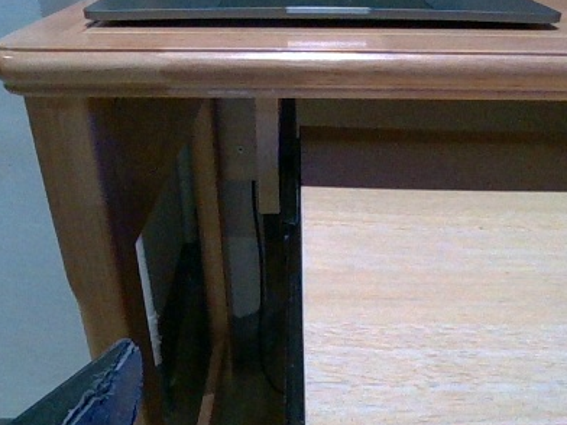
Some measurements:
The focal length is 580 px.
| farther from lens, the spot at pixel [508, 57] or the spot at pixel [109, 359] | spot at pixel [508, 57] |
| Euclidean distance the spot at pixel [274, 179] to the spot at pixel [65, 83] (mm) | 124 |
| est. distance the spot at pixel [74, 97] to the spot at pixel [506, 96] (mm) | 226 |
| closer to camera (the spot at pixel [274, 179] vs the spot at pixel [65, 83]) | spot at pixel [65, 83] |
